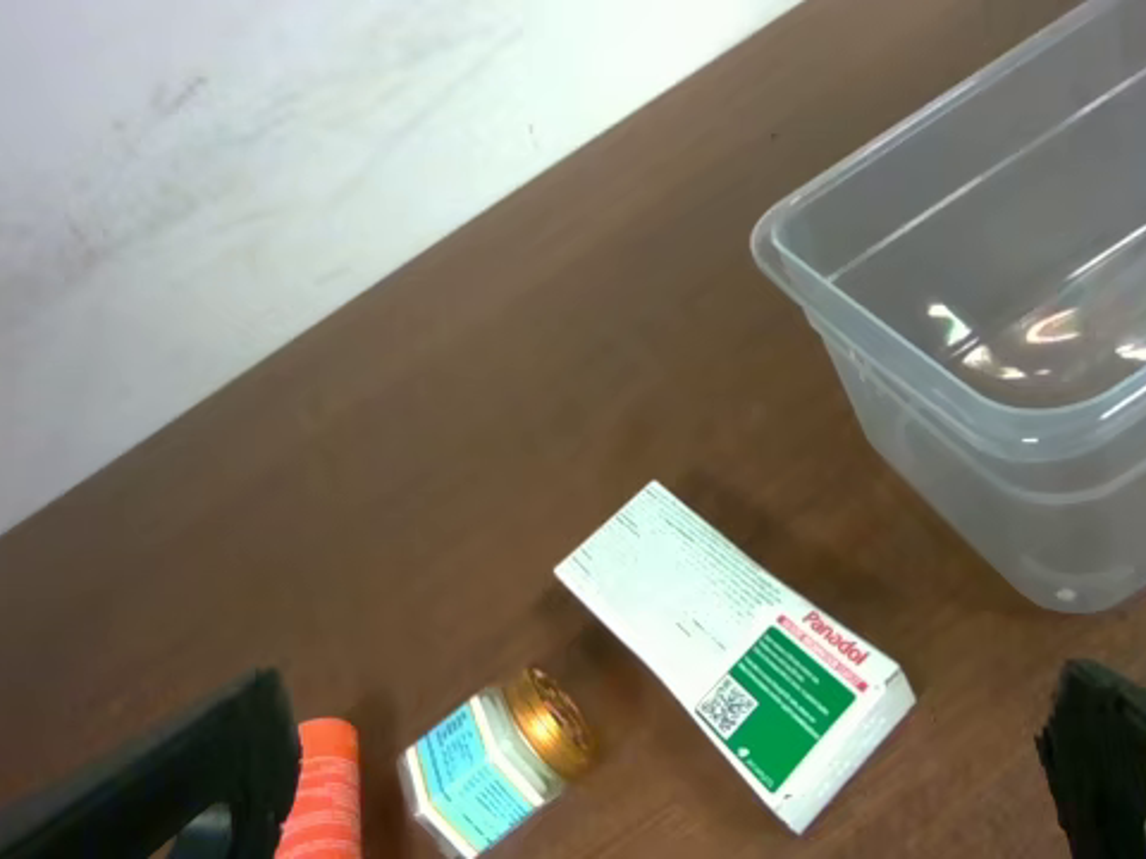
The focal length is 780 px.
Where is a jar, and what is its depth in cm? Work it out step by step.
Pixel: (493, 764)
Edge pixels: (456, 712), (534, 812)
Size in the image = √((534 − 456)² + (812 − 712)²) = 127 px
Physical size ≈ 3.8 cm
Depth = focal length × physical size / size in the image = 780 × 3.8 / 127 = 23.3 cm
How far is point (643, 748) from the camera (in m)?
0.253
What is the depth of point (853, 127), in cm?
46.2
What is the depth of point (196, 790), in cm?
7.6
